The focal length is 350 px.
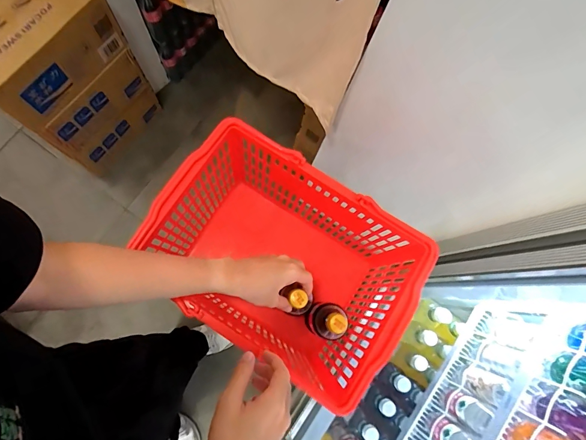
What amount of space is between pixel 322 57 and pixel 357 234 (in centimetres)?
35.4

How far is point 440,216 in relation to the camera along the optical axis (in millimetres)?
884

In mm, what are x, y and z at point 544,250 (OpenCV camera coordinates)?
(418, 52, 635)

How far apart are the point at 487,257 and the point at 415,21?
49.3 cm

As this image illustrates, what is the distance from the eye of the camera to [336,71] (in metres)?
0.71

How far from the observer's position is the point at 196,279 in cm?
43.2

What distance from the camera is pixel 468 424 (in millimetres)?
834

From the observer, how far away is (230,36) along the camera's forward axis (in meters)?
0.80

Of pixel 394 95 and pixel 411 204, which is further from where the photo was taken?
pixel 411 204

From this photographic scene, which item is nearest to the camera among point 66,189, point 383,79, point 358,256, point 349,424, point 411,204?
point 383,79

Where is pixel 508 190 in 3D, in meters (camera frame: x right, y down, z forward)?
(0.415, -0.057, 0.727)

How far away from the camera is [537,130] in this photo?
2.089ft

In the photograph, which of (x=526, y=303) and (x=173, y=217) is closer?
(x=173, y=217)

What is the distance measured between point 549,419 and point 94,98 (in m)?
1.40

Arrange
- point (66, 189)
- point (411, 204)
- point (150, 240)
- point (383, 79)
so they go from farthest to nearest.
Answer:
point (66, 189), point (411, 204), point (383, 79), point (150, 240)

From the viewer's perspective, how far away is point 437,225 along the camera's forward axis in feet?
3.02

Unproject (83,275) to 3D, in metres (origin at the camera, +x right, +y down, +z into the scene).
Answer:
(-0.227, 0.060, 0.359)

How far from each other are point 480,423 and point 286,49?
90.8 cm

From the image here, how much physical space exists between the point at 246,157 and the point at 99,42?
2.356 feet

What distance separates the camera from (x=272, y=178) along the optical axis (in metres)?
0.65

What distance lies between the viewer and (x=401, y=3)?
0.50 metres

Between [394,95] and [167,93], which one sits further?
[167,93]

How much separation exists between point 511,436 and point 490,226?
41.0 cm
